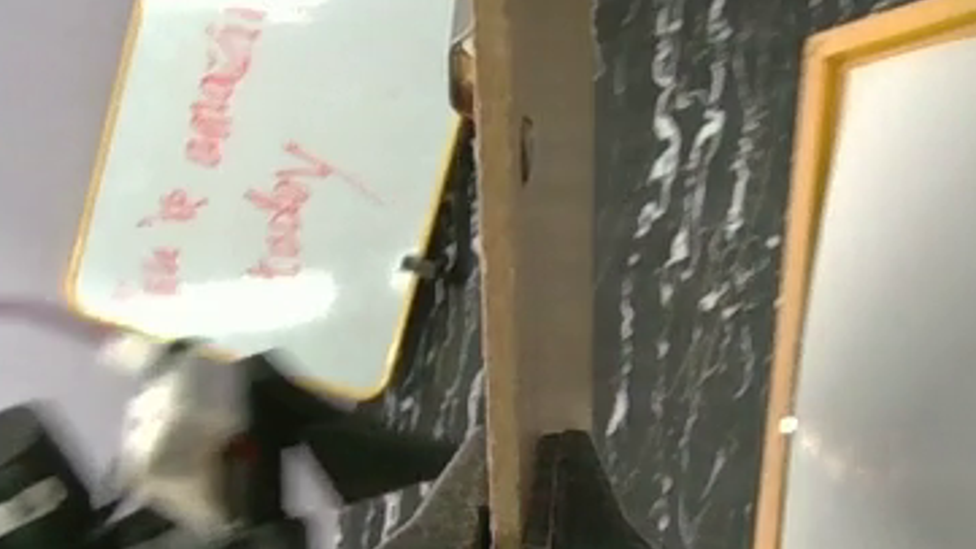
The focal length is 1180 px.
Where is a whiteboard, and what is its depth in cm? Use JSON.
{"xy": [279, 136], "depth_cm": 94.1}
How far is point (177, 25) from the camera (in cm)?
93.5
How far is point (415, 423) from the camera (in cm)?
94.7
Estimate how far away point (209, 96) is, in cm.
94.0
